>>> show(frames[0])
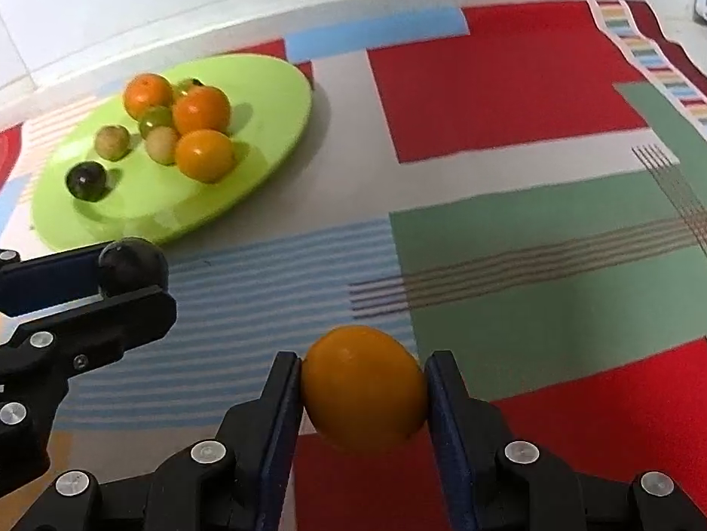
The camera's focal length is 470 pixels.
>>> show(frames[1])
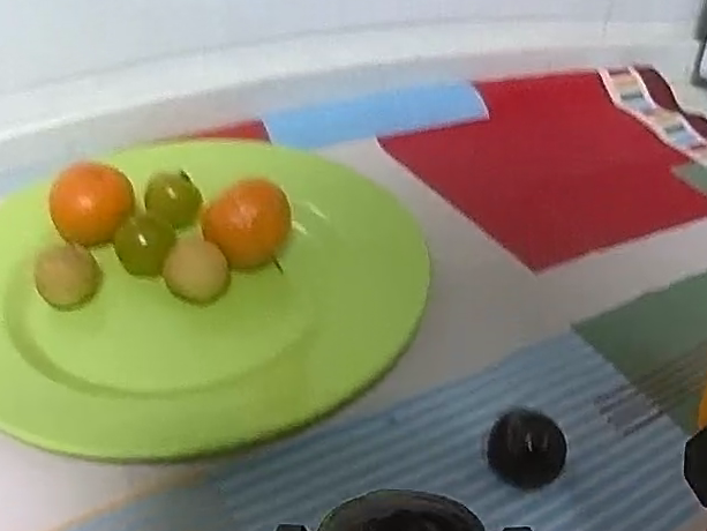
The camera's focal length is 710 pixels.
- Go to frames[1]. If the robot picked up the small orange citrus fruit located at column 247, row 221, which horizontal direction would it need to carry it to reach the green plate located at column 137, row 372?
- left
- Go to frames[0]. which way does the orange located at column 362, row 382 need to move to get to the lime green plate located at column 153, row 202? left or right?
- left
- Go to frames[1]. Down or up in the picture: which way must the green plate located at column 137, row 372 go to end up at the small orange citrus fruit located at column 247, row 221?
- up
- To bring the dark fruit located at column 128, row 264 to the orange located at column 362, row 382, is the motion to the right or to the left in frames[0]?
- right
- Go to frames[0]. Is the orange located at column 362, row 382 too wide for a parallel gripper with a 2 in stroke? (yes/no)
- no
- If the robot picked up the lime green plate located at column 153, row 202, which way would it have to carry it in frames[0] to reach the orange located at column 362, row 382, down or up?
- down
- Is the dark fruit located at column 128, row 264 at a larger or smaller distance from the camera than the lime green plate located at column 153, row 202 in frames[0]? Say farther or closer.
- closer
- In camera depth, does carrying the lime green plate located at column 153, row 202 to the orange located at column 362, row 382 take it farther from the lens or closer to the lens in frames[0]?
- closer
